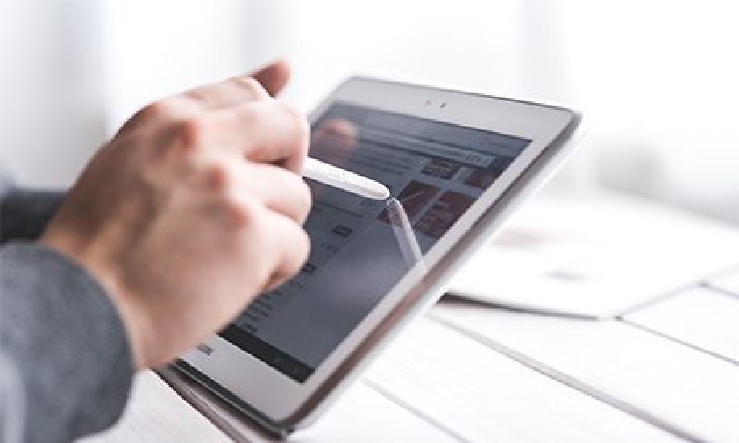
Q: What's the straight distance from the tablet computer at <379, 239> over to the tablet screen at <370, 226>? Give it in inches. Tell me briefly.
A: Roughly 0.4 inches.
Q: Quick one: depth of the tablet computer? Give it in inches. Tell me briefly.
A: Maybe 28.9 inches.
